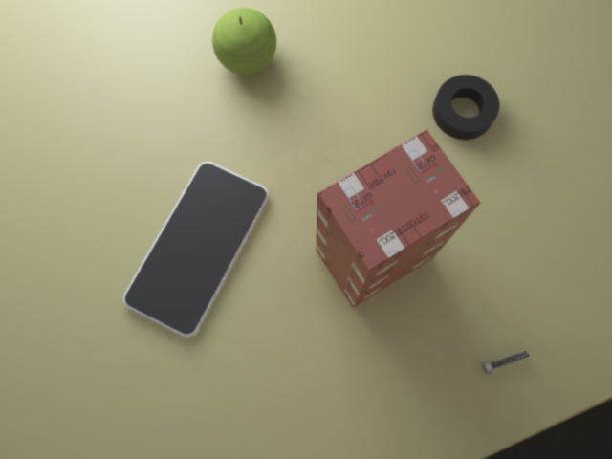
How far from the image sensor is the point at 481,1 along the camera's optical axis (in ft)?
2.09

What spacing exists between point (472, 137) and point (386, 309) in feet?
0.63

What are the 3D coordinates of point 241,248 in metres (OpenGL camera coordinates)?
(-0.060, -0.017, -0.558)

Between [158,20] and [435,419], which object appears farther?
[158,20]

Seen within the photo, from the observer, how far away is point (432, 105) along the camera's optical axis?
0.60 meters

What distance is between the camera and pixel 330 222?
1.378 ft

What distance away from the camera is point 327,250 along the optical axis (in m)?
0.50

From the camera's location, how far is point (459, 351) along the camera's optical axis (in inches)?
21.13

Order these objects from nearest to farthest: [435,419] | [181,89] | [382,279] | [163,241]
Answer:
[382,279]
[435,419]
[163,241]
[181,89]

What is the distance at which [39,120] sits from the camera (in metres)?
0.60

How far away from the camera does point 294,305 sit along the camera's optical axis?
54.9 centimetres

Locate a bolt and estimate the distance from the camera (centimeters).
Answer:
(504,361), 52.5 centimeters

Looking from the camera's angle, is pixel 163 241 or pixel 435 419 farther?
pixel 163 241

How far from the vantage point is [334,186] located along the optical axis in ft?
1.33

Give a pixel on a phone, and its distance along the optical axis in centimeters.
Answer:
(196, 249), 55.7 centimeters

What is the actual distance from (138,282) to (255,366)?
0.13 meters

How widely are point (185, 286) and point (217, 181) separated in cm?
10.6

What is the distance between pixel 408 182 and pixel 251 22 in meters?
0.26

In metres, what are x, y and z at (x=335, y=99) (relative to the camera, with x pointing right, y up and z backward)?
(0.030, 0.131, -0.607)
